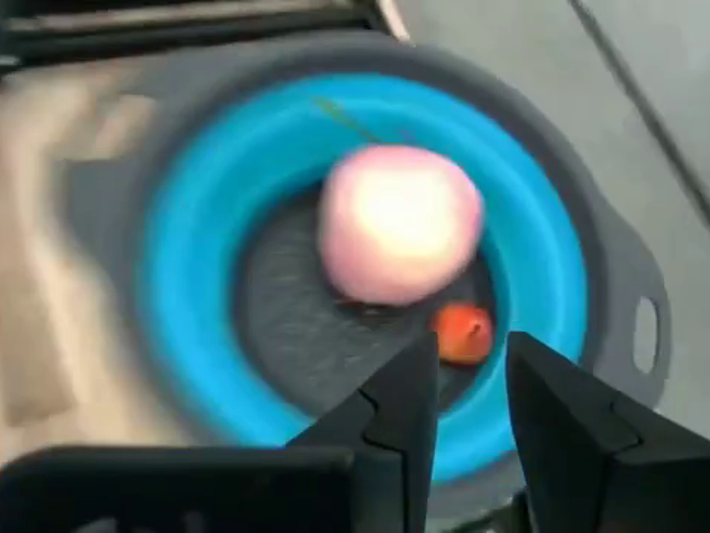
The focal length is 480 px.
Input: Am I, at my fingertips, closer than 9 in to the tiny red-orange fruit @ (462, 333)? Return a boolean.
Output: true
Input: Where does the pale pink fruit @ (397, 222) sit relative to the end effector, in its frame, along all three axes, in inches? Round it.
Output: It's 1 in to the left, 0 in up and 4 in forward.
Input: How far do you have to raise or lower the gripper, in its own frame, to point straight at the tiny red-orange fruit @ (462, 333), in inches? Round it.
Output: The up/down move of the end effector in its own frame that lines it up with the tiny red-orange fruit @ (462, 333) is 2 in down.
